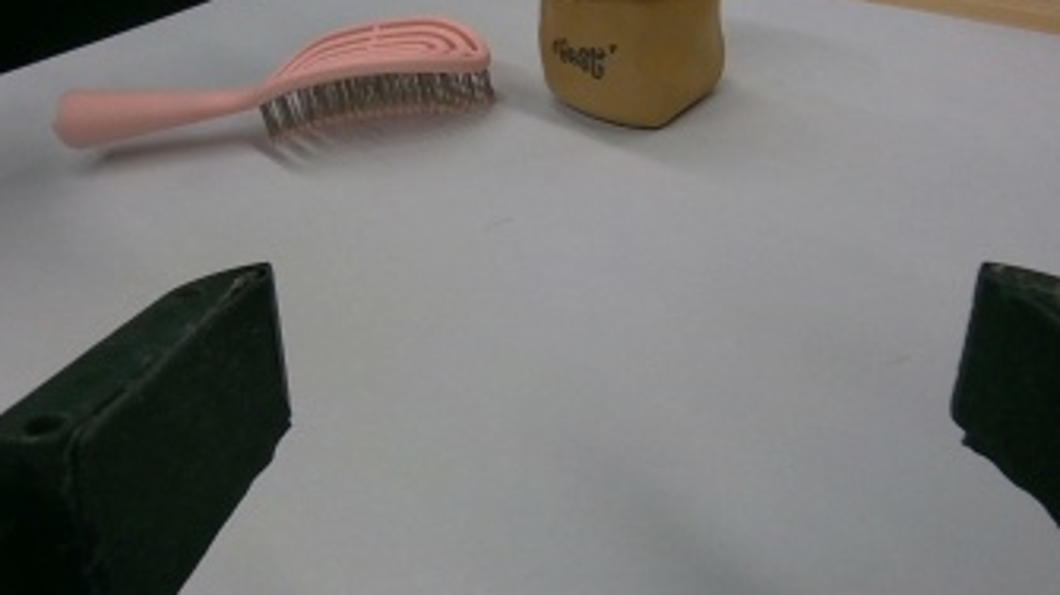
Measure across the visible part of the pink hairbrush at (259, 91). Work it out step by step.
Real span ≈ 22.1 cm
Opposite edges: (54, 125), (488, 55)
Apparent span = √((488 - 54)² + (125 - 55)²) = 440 px
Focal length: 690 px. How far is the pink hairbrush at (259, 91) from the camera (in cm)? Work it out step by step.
Distance from the camera = focal length × real span / apparent span = 690 × 22.1 / 440 = 34.7 cm
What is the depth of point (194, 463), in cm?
6.9
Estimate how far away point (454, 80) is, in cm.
35.3
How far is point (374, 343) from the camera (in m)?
0.23
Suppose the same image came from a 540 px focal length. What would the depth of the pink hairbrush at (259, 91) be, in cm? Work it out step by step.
Distance from the camera = focal length × real span / apparent span = 540 × 22.1 / 440 = 27.1 cm
